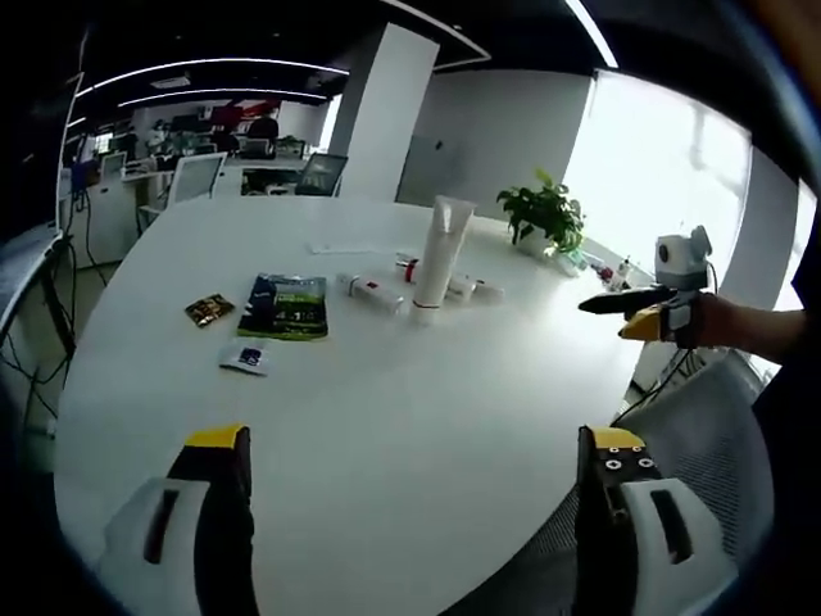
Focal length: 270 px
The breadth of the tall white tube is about 4.5 centimetres.
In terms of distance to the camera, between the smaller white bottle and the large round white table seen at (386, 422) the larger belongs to the smaller white bottle.
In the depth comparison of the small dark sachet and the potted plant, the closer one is the small dark sachet.
